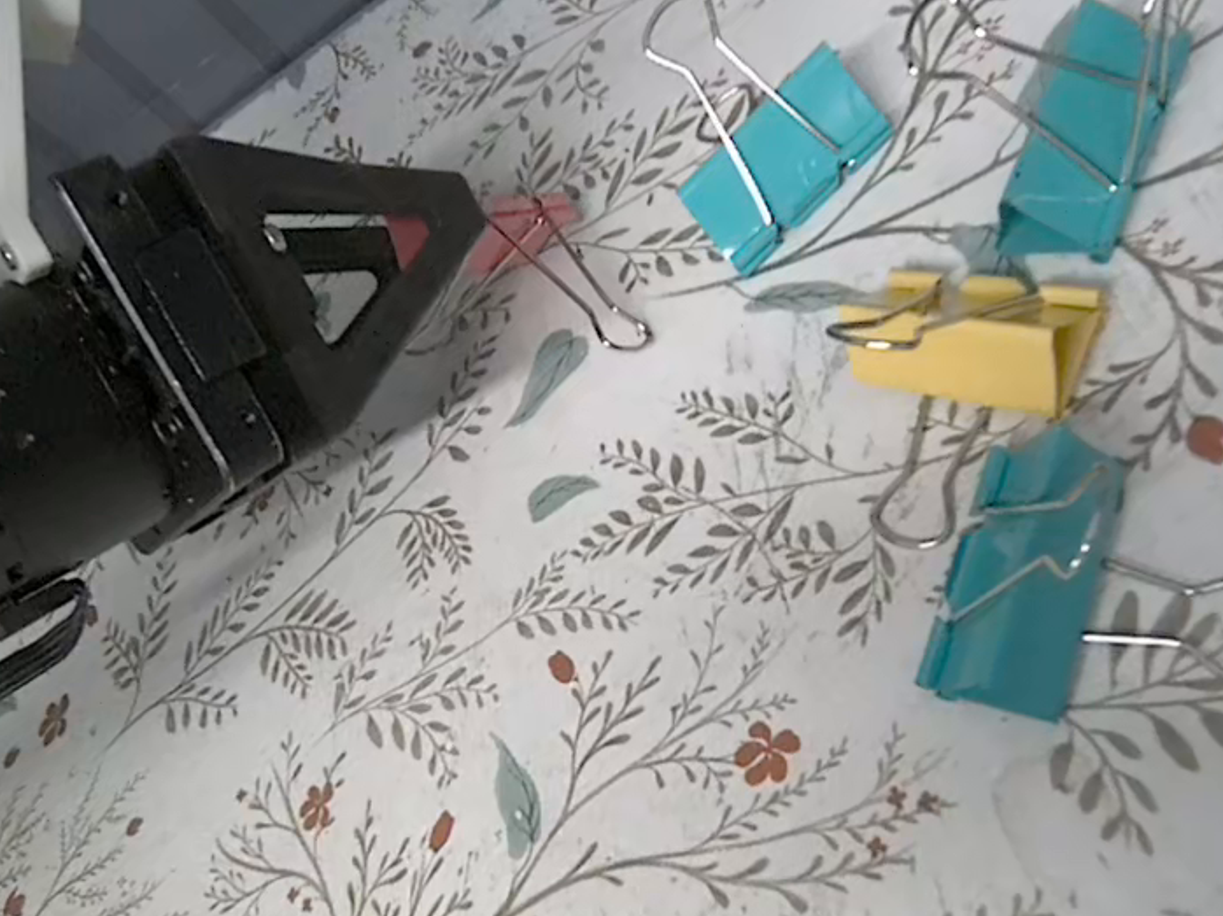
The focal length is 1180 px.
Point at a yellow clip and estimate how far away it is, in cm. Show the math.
Location: (1001, 352)
Edge pixels: (831, 329), (1087, 353)
Size in pixels = √((1087 − 831)² + (353 − 329)²) = 257 px
Physical size ≈ 5.6 cm
Distance = focal length × physical size / size in pixels = 1180 × 5.6 / 257 = 25.7 cm
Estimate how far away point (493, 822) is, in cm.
29.6
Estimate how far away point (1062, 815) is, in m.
0.224
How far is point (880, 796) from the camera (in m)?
0.245
